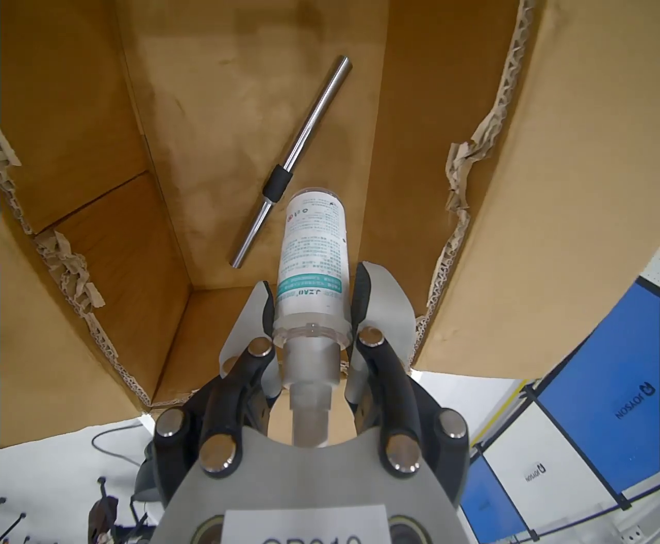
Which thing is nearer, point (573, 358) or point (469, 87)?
point (469, 87)

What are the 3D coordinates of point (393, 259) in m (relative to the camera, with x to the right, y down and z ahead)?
(0.066, -0.013, 0.233)

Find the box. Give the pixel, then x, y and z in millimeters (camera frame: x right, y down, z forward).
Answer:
(567, 154), at (126, -62, 116)

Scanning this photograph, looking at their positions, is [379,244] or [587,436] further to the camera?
[587,436]

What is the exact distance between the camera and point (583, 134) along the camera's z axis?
0.110 meters

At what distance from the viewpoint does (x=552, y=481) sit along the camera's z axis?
2.096 metres

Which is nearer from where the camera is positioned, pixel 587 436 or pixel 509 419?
pixel 587 436

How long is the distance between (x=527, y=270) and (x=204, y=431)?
19.3cm

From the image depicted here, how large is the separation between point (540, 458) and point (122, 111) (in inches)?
141.16

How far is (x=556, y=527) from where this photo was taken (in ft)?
6.605

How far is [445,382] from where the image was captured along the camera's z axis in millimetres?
1901

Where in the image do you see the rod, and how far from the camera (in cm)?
(304,139), 22.9 cm

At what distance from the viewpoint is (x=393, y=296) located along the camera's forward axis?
97 mm

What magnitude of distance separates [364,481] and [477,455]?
4.286 m

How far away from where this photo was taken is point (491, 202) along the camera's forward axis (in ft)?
0.448

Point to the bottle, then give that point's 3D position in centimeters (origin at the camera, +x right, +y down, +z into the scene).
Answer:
[312, 257], at (-0.5, -0.7, 11.5)

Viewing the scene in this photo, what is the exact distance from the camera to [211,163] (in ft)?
0.786

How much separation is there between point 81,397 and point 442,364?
0.272m

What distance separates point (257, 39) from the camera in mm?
190

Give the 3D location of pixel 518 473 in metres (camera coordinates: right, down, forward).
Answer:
(2.095, 2.094, 2.481)
